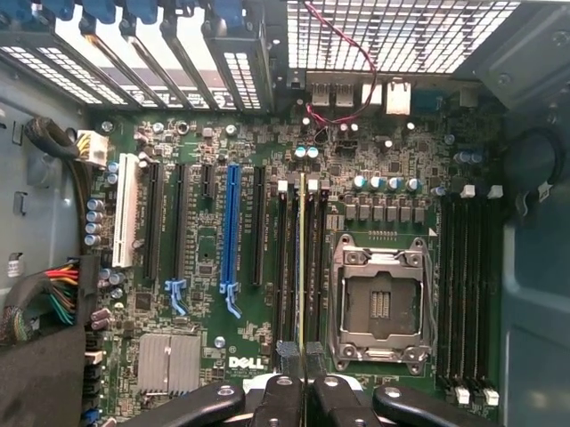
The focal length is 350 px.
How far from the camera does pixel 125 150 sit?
0.28 m

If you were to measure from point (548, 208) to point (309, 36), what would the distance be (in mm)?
188

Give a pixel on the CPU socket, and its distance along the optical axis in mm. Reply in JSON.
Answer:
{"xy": [379, 298], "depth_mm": 267}

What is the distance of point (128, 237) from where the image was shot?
268 mm

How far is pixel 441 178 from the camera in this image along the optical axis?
0.27 m

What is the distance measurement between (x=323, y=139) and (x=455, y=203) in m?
0.11

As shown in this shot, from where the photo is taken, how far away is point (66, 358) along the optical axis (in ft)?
0.75

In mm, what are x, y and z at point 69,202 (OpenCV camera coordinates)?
(-165, -12, 267)

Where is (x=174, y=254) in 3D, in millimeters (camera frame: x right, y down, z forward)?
(-84, 28, 267)

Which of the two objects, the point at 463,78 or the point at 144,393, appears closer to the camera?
the point at 463,78

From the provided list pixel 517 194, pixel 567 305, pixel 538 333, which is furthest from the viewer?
pixel 517 194

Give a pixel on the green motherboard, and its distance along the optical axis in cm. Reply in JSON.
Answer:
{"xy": [223, 342], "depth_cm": 27.0}

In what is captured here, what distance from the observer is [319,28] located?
19.4cm

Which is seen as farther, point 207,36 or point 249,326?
point 249,326

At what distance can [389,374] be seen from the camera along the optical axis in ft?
0.87

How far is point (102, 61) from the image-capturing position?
20.4 centimetres

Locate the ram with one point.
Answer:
(301, 258)

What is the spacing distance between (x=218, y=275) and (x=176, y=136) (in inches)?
4.56

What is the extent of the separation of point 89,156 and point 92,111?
4.8 centimetres

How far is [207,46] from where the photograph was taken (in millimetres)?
178
